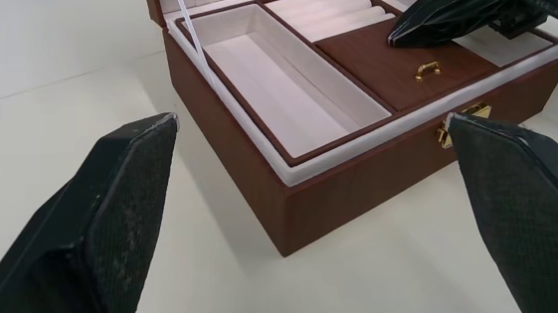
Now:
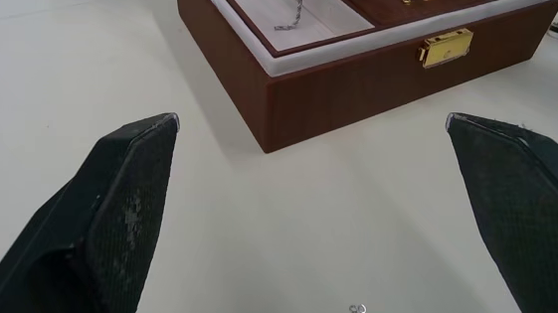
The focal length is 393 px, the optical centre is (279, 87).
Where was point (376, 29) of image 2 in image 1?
[393, 117]
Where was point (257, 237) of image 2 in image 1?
out of view
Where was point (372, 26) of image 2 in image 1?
[388, 113]
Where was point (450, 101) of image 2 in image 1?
hidden
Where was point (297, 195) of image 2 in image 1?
[324, 309]
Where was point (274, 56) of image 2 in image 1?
[290, 164]
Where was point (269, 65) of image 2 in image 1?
[285, 174]
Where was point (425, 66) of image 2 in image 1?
[444, 146]
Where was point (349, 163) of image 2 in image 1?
[374, 261]
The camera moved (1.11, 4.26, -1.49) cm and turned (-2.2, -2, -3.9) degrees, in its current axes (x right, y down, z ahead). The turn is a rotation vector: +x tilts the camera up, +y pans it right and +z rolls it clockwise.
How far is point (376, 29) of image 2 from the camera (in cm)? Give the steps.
Same point in image 1: (393, 117)
Lens distortion: small
Without the rotation = (393, 117) rotated by (2.2, 2, 3.9) degrees = (406, 110)
Shift in y = 110 - 29 = 81 px
Pixels from centre = 110 - 87 = 23 px
Depth = (focal length × move down - pixels from centre × move ahead) / shift = (393 × 4.26 - 23 × (-1.49)) / 81 = (1674.18 - (-34.27)) / 81 = 1708.45 / 81 = 21.1 cm
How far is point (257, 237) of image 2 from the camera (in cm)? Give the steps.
Same point in image 1: out of view, so can't triangulate
Estimated depth ≈ 17.8 cm
